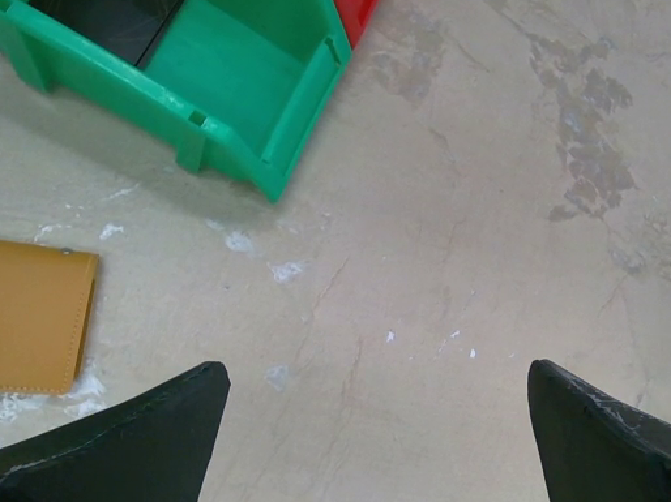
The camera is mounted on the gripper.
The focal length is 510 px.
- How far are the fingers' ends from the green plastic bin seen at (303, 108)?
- 22.0 cm.
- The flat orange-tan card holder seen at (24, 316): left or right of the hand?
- Left.
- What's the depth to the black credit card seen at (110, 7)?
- 30.2 cm.
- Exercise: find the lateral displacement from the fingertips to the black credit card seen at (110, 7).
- 16.7 cm left.
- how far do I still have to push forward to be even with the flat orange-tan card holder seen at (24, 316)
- 8.5 cm.
